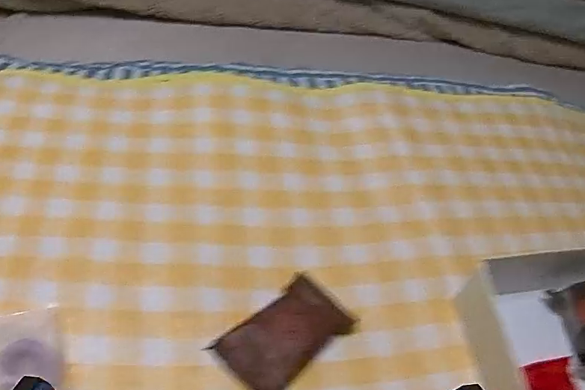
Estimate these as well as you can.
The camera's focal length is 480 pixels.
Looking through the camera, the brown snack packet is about 28 centimeters away.
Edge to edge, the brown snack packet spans 5 centimeters.
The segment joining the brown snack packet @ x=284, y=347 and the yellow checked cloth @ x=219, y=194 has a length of 13 centimeters.
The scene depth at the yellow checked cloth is 36 centimeters.
